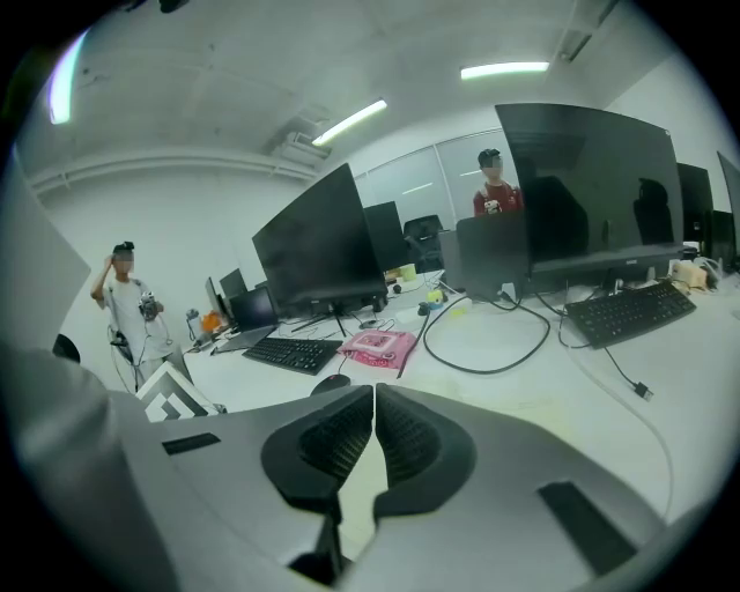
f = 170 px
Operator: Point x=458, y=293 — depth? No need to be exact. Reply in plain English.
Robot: Point x=458, y=293 sits about 640 millimetres away.
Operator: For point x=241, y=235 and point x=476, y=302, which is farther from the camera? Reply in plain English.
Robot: Probably point x=241, y=235.
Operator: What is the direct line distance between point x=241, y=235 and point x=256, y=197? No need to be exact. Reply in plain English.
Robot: Straight line: 826 millimetres.
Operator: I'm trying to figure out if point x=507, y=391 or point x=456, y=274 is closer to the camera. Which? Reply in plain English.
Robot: Point x=507, y=391, I think.
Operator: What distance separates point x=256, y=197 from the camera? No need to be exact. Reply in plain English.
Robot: Around 2537 millimetres.
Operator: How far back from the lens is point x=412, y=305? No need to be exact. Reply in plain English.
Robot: About 658 millimetres from the camera.
